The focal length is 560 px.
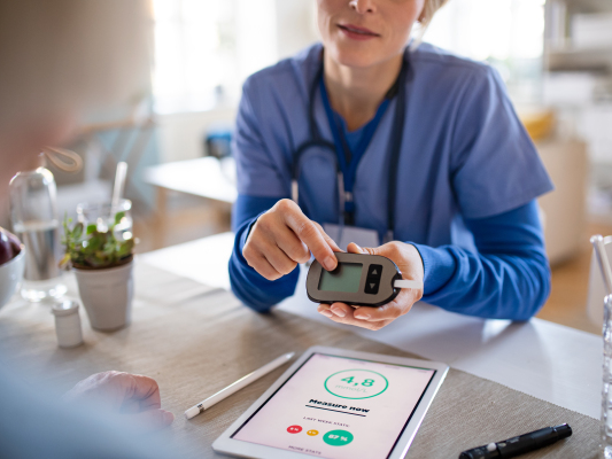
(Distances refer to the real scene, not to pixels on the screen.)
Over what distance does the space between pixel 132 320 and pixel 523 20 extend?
211 inches

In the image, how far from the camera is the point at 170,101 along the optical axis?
538cm

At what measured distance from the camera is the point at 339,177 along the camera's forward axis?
117 centimetres

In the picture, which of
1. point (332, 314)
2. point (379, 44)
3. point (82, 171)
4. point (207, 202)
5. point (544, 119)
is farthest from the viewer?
point (207, 202)

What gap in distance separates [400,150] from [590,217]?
3601 millimetres

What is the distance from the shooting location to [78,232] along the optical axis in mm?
907

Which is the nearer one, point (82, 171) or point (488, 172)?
point (488, 172)

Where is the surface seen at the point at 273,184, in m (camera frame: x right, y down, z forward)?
(-0.07, -0.09, 1.16)

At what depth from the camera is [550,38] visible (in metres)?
4.45

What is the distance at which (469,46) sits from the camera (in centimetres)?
586

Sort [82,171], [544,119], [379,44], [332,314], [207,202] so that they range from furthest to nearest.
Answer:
[207,202] > [82,171] > [544,119] > [379,44] > [332,314]

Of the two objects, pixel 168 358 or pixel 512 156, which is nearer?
pixel 168 358

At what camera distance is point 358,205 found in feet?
3.84

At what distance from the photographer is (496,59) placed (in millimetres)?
5592

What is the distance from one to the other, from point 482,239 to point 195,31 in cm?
495

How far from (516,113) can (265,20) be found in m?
5.06

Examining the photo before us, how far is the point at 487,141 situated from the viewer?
1.04m

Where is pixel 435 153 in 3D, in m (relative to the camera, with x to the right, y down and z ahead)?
(0.26, -0.15, 1.11)

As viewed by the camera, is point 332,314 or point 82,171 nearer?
point 332,314

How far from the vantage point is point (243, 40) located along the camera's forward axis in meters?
5.71

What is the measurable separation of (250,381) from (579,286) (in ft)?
8.34

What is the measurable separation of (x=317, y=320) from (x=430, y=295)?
7.7 inches

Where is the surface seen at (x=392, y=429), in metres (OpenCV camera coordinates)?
(0.10, 0.22, 0.62)
